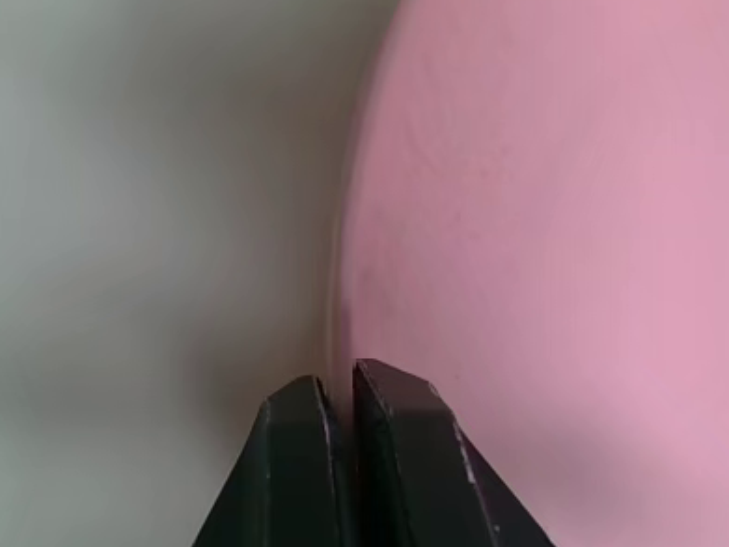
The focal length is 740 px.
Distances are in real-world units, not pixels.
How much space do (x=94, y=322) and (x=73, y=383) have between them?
0.038 feet

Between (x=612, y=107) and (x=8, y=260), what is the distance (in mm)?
106

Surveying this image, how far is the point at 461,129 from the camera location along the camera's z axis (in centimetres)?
11.5

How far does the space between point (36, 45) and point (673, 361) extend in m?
0.127

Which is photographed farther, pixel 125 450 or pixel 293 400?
pixel 125 450

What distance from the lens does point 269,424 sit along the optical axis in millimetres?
74

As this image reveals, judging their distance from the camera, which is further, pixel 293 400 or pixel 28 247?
pixel 28 247

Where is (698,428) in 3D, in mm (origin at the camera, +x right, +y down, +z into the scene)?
(58, 27, 134)

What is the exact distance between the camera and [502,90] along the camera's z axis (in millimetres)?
119

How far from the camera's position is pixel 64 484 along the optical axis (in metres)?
0.118

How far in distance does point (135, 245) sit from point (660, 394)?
0.096 metres

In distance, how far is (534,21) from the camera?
0.121 m

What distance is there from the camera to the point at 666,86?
135 millimetres

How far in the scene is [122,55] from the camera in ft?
0.449

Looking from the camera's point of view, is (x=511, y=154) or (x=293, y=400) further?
(x=511, y=154)

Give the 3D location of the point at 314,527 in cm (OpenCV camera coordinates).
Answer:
(-0.4, 2.2, 6.3)

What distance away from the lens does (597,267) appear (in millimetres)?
128

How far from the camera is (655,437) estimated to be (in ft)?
0.428

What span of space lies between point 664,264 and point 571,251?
0.020 m

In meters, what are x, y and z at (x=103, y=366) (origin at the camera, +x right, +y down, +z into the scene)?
(-0.046, 0.016, 0.125)
